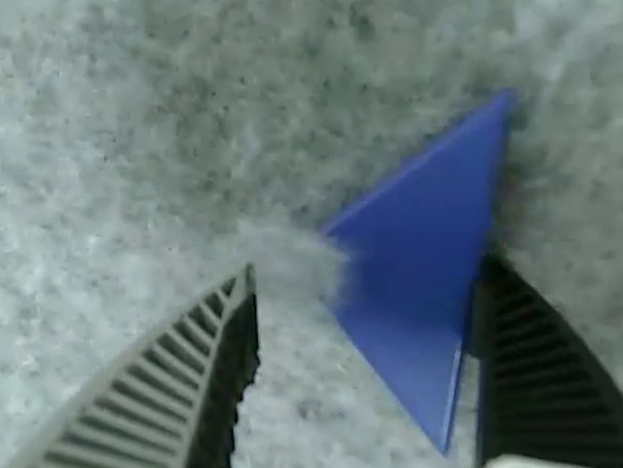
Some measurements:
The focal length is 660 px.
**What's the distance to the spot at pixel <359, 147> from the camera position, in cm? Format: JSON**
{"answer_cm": 11.9}

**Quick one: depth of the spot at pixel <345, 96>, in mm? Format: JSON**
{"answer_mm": 117}

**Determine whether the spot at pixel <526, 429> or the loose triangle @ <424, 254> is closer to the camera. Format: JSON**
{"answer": "spot at pixel <526, 429>"}

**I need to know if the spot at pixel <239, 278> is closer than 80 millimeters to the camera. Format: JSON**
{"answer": false}

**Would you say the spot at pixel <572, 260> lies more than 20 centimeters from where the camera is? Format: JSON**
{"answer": false}

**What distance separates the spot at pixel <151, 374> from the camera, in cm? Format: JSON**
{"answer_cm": 9.6}

